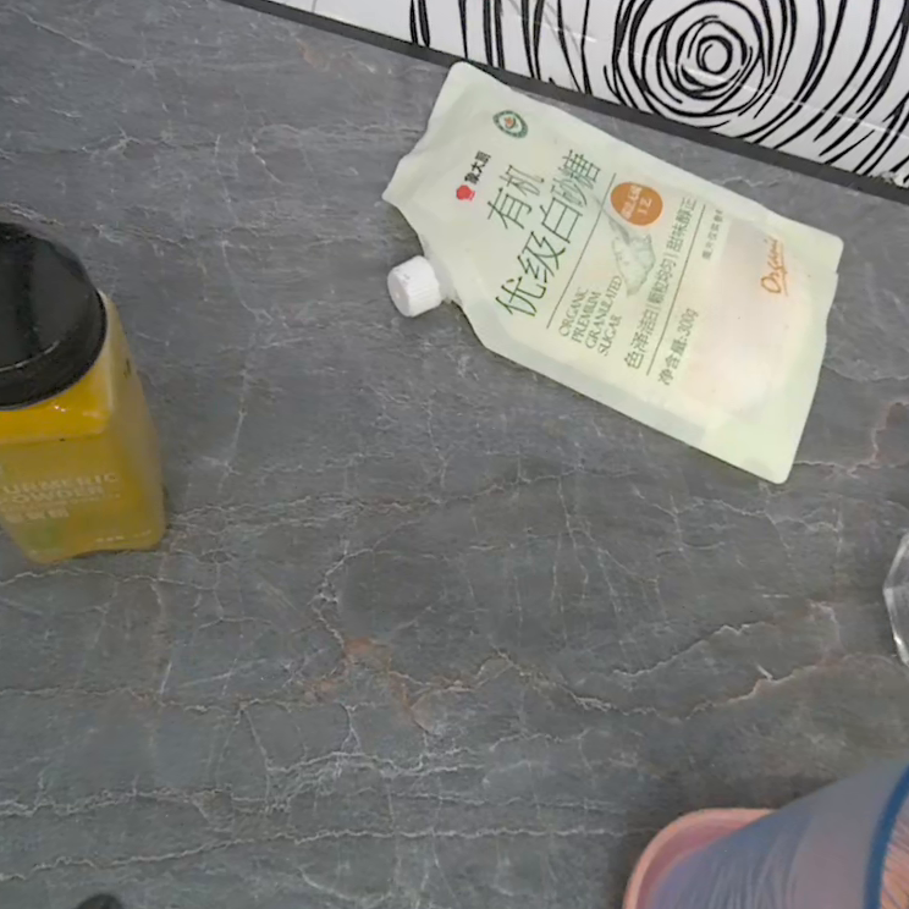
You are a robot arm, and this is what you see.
How long is the white spouted pouch? A rough figure will do. Reply in plain English.
Maybe 205 mm.
When you look at this picture and think about how far things are from the camera, which would you say is nearer, the white spouted pouch or the turmeric bottle? Reply in plain English.
The turmeric bottle sits closer.
The turmeric bottle seen at [5, 320] from the white spouted pouch seen at [632, 280], distance? A rough figure will do. Reply in plain English.
Around 247 mm.
